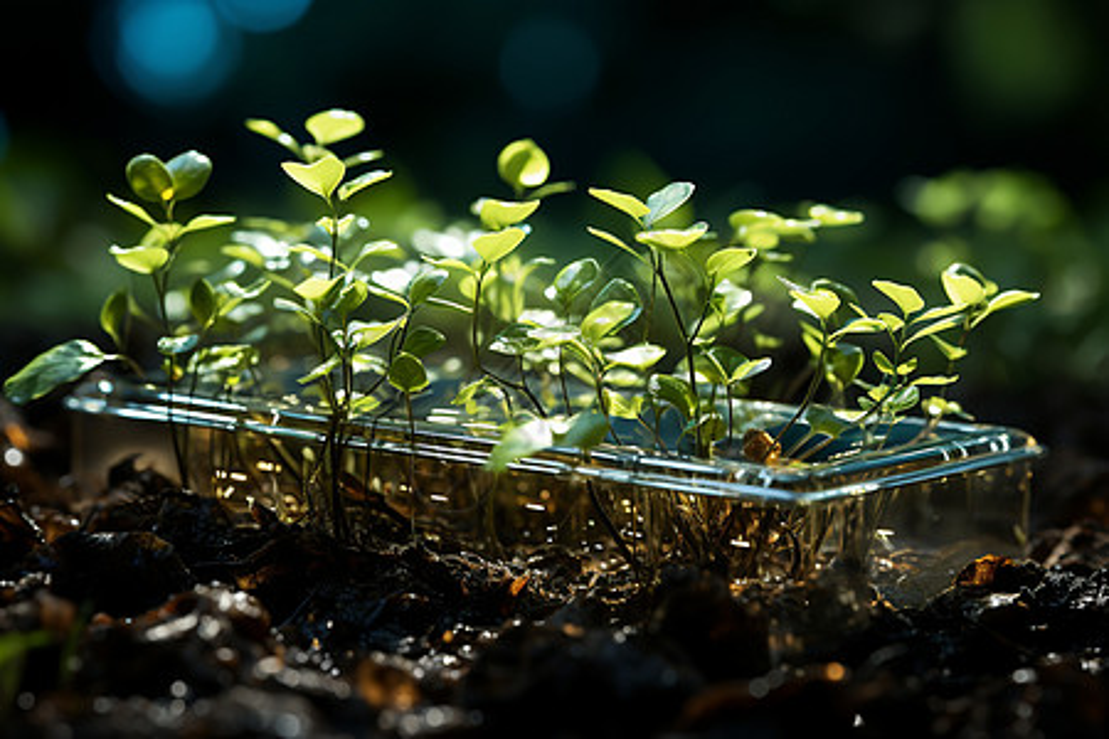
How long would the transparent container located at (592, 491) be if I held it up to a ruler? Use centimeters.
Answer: Probably 22.4 cm.
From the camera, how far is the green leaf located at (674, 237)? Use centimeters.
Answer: Roughly 31.1 cm from the viewpoint.
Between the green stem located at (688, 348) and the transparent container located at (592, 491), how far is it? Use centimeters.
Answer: It's about 4.0 cm.
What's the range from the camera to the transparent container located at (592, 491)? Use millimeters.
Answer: Estimated at 348 mm.
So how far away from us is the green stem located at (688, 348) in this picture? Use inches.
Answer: 13.2 in from the camera.
